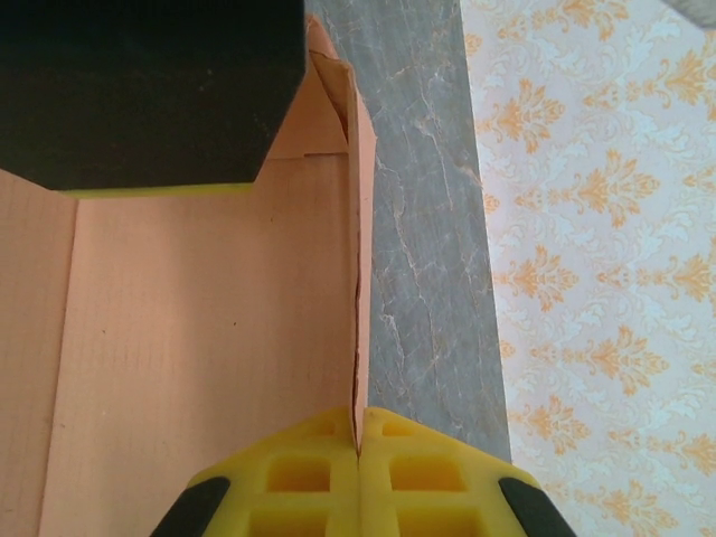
Input: What's the distance from my viewpoint to the spot at (205, 352)?
Output: 143 millimeters.
Input: Which is closer to where the photo was taken from, the spot at (562, 157) or the spot at (169, 327)?
Output: The spot at (169, 327).
Input: Which is the closer of the two, the spot at (427, 366) or the spot at (503, 316)?
Output: The spot at (427, 366).
Input: Where along the depth axis is the spot at (591, 460), counting from the camera?
Output: 401 millimeters.
Input: How far does the camera sit from the spot at (158, 148)?
Output: 66 millimeters.
